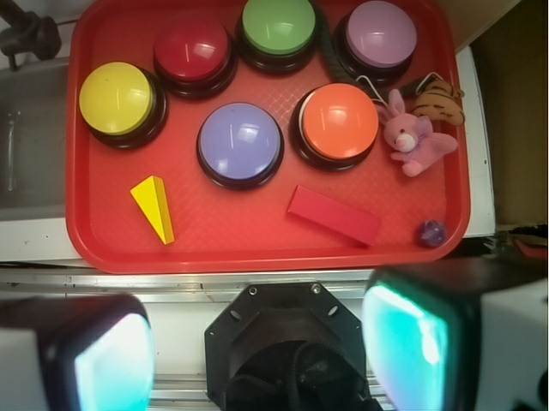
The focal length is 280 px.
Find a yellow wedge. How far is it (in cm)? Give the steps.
Pixel: (155, 208)
Endpoints: (142, 181), (173, 227)
Size in the image = sqrt((173 - 142)^2 + (227 - 181)^2) = 55 px
Real size ≈ 5.0 cm
Distance = focal length * real size / size in the image = 280 * 5.0 / 55 = 25.5 cm
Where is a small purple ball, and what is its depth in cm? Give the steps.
Pixel: (431, 232)
Endpoints: (417, 233), (447, 233)
Size in the image = 447 - 417 = 30 px
Real size ≈ 2.8 cm
Distance = focal length * real size / size in the image = 280 * 2.8 / 30 = 26.1 cm
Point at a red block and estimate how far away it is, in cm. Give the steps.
Pixel: (334, 215)
Endpoints: (292, 198), (377, 233)
Size in the image = sqrt((377 - 292)^2 + (233 - 198)^2) = 92 px
Real size ≈ 8.6 cm
Distance = focal length * real size / size in the image = 280 * 8.6 / 92 = 26.2 cm
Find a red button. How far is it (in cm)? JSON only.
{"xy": [193, 50], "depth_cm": 24.7}
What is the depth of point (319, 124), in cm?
24.5
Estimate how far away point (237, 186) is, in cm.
26.0
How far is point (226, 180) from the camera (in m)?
0.254
